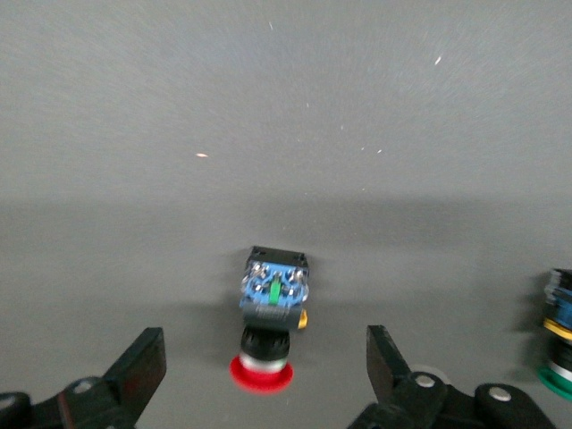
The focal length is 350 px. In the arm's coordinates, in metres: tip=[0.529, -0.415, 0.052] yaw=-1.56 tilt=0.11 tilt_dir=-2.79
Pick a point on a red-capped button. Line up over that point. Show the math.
Red-capped button: pixel (268, 317)
Going straight down, the gripper lands at: (268, 323)
Offset right in the picture ~ 0.000 m
Offset up in the picture ~ 0.004 m
Picture right, in the arm's axes = (cos(yaw), sin(yaw)) = (cos(-1.56), sin(-1.56)) = (0.011, -1.000)
Picture up, in the arm's axes = (-sin(yaw), cos(yaw)) = (1.000, 0.011)
Move = offset right * picture right + offset up * picture up = 0.000 * (0.011, -1.000) + 0.004 * (1.000, 0.011) = (0.004, 0.000) m
Target = tip + move = (0.529, -0.415) + (0.004, 0.000) = (0.533, -0.415) m
Distance to move = sqrt(0.004**2 + 0.000**2) = 0.004 m
Lined up to begin with (within 0.02 m)? 0.004 < 0.02, so yes
